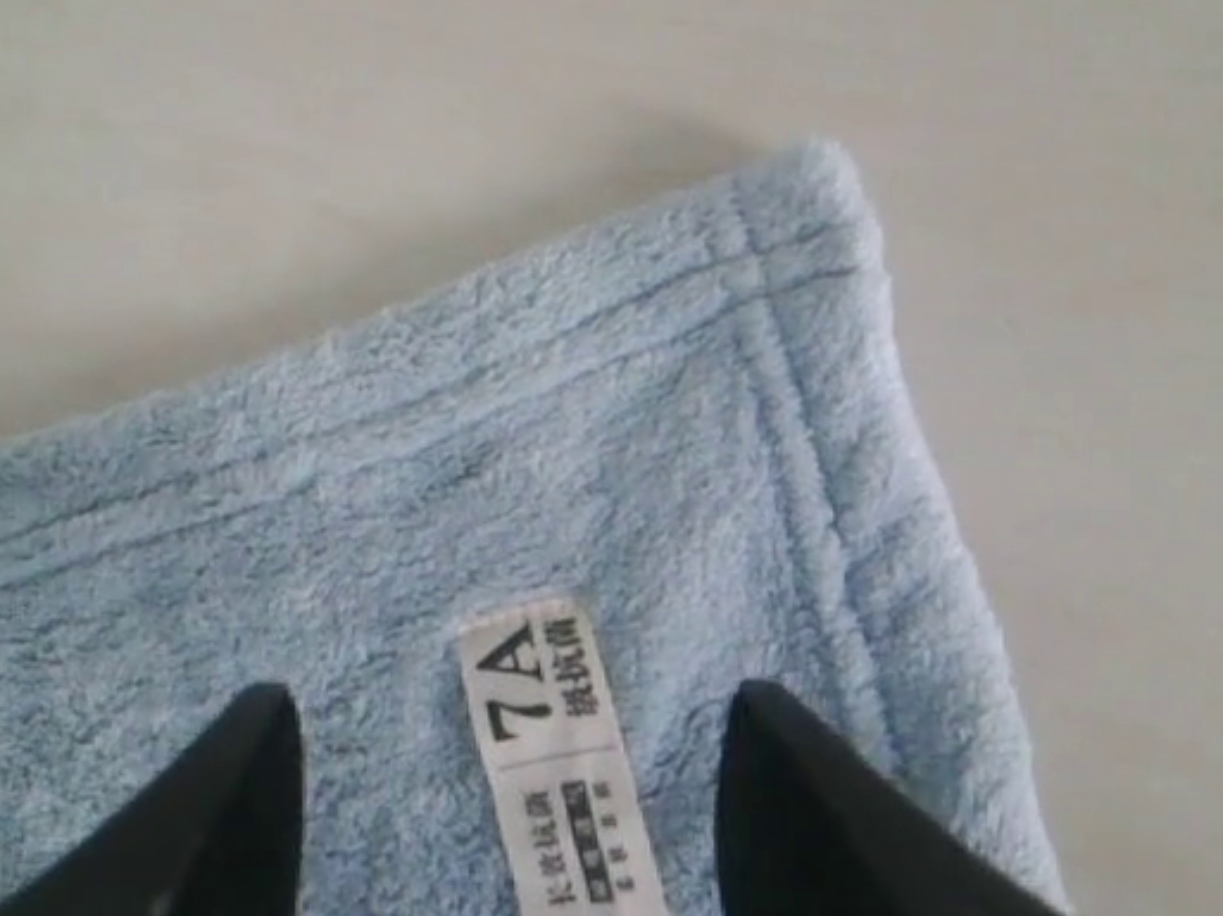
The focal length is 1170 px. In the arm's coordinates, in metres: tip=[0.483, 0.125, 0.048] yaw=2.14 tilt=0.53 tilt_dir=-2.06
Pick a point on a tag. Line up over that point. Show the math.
Tag: pixel (574, 805)
Spot straight below the gripper: (591, 723)
Offset right in the image ≈ -0.003 m
Offset up in the image ≈ -0.011 m
Image right, in the arm's axes = (cos(yaw), sin(yaw)) = (cos(2.14), sin(2.14)) = (-0.539, 0.842)
Image up, in the arm's axes = (-sin(yaw), cos(yaw)) = (-0.842, -0.539)
Move = offset right × image right + offset up × image up = -0.003 × (-0.539, 0.842) + (-0.011) × (-0.842, -0.539) = (0.011, 0.003) m
Goal = tip + move = (0.483, 0.125) + (0.011, 0.003) = (0.494, 0.128) m
Length of the move = √(0.011² + 0.003²) = 0.011 m
Lined up before the move (within 0.02 m)? 0.011 < 0.02, so yes
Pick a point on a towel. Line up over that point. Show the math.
Towel: pixel (239, 555)
Spot straight below the gripper: (591, 723)
Offset right in the image ≈ -0.054 m
Offset up in the image ≈ 0.021 m
Image right, in the arm's axes = (cos(yaw), sin(yaw)) = (cos(2.14), sin(2.14)) = (-0.539, 0.842)
Image up, in the arm's axes = (-sin(yaw), cos(yaw)) = (-0.842, -0.539)
Move = offset right × image right + offset up × image up = -0.054 × (-0.539, 0.842) + 0.021 × (-0.842, -0.539) = (0.011, -0.057) m
Goal = tip + move = (0.483, 0.125) + (0.011, -0.057) = (0.494, 0.068) m
Length of the move = √(0.011² + (-0.057)²) = 0.058 m
Lined up before the move (within 0.02 m)? 0.058 ≥ 0.02, so no
